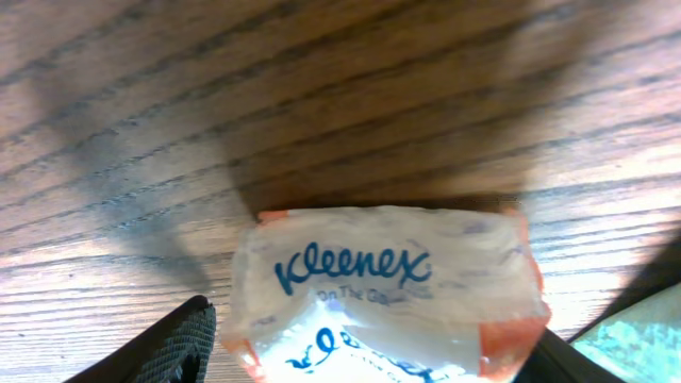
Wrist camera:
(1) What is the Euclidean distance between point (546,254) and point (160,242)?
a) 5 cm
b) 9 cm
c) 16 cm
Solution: b
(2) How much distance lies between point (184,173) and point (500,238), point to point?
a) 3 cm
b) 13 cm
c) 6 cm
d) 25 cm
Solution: c
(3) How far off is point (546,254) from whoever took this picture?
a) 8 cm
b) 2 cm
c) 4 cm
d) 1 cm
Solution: a
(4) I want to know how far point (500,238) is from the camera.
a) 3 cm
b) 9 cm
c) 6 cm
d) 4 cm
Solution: c
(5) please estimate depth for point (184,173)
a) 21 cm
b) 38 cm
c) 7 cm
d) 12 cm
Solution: c
